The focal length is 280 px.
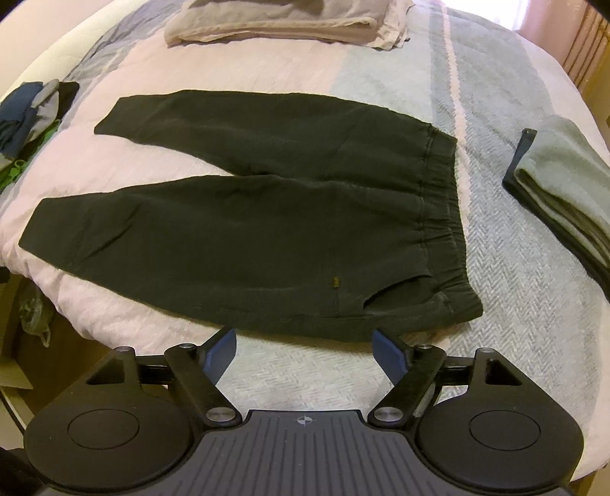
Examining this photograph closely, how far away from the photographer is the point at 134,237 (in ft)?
1.260

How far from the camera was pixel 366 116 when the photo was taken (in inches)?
16.47

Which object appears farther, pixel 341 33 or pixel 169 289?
pixel 341 33

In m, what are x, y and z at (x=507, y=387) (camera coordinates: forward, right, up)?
(0.061, 0.060, -0.033)

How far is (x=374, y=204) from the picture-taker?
0.356 metres

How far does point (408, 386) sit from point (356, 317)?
9.47 inches

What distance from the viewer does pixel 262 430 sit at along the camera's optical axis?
0.055 m

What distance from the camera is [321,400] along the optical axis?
30.8cm

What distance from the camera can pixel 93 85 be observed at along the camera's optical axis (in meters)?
0.681

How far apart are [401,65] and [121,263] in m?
0.712

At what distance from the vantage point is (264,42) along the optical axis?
1.962 ft

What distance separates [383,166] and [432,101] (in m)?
0.267

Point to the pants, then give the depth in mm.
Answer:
(266, 228), 363 mm

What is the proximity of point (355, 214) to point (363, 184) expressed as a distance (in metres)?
0.051

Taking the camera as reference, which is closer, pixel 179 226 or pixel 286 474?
pixel 286 474

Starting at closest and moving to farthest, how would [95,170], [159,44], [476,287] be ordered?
[476,287]
[95,170]
[159,44]

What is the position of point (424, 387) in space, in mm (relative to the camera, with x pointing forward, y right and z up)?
(71, 36, -32)

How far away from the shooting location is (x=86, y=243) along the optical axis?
0.395m

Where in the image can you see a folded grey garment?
(564, 190)
